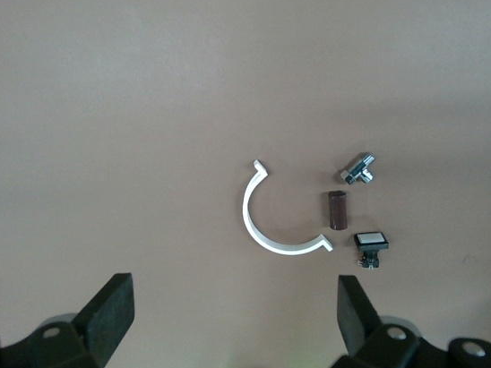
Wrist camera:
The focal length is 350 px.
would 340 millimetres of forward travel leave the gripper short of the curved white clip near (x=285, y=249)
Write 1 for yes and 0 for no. 1
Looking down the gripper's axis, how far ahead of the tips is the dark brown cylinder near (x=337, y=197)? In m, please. About 0.400 metres.
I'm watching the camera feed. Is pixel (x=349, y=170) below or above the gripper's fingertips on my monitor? Pixel (x=349, y=170) appears above the gripper's fingertips in the frame.
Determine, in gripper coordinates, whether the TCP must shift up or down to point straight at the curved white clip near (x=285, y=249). You'd move down.
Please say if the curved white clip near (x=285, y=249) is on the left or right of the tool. That's right.
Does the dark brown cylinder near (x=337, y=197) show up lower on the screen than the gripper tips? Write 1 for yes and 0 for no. 0.
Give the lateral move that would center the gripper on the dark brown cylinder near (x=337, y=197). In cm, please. Looks like 14.0 centimetres right.
